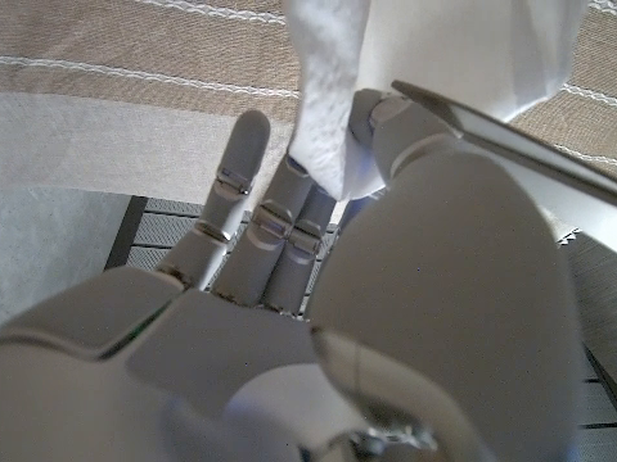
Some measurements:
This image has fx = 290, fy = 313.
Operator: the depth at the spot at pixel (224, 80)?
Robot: 51.8 centimeters
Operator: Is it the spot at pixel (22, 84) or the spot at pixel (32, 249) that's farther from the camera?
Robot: the spot at pixel (32, 249)
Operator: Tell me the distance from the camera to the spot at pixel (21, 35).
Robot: 46.3 centimeters
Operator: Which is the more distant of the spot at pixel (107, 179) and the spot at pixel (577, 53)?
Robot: the spot at pixel (107, 179)
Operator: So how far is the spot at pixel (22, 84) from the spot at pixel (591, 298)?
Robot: 226.6 centimeters
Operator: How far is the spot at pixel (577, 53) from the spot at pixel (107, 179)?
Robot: 96.5 centimeters
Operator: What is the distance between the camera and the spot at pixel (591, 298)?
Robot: 145.4 centimeters
